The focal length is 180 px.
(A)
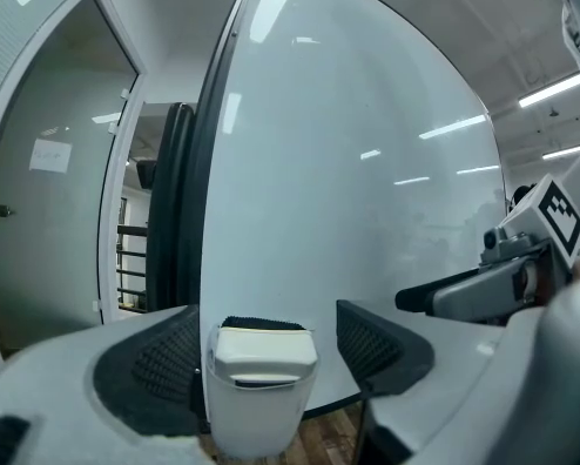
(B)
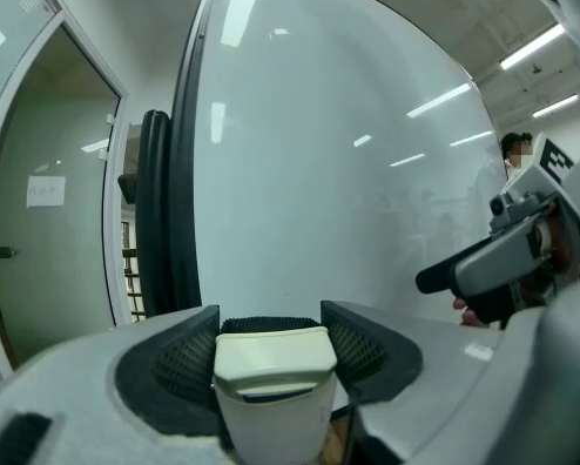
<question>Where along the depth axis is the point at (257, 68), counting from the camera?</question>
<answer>approximately 13.2 centimeters</answer>
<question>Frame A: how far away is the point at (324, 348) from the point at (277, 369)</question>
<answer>approximately 11.7 centimeters</answer>
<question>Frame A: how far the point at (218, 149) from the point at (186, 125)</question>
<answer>approximately 3.2 centimeters</answer>
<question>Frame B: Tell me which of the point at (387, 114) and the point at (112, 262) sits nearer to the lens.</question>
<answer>the point at (387, 114)</answer>
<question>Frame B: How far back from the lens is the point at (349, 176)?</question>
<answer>approximately 16.2 centimeters</answer>
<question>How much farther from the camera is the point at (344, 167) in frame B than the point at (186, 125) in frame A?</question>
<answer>5.5 centimeters</answer>
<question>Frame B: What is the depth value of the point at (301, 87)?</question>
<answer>approximately 14.8 centimeters</answer>
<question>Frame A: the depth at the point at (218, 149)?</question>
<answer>approximately 12.6 centimeters</answer>
